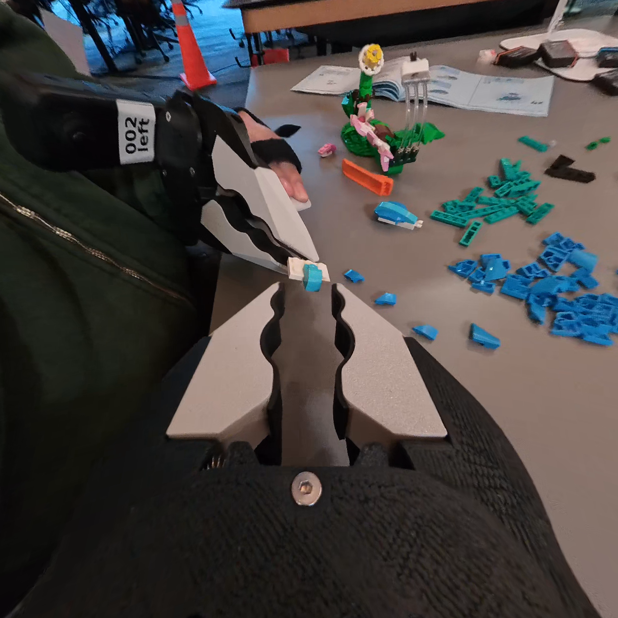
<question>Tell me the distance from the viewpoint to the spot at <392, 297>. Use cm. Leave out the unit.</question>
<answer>19.8</answer>
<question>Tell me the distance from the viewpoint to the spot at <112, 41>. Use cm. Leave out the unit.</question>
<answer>364.3</answer>
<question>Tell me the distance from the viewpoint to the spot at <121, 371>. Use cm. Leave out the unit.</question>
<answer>19.7</answer>
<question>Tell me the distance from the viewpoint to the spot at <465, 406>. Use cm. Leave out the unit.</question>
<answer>7.0</answer>
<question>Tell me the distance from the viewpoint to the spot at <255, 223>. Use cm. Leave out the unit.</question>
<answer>19.7</answer>
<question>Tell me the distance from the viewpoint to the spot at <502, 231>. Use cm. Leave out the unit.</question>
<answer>23.2</answer>
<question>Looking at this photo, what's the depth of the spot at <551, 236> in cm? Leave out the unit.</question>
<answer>21.8</answer>
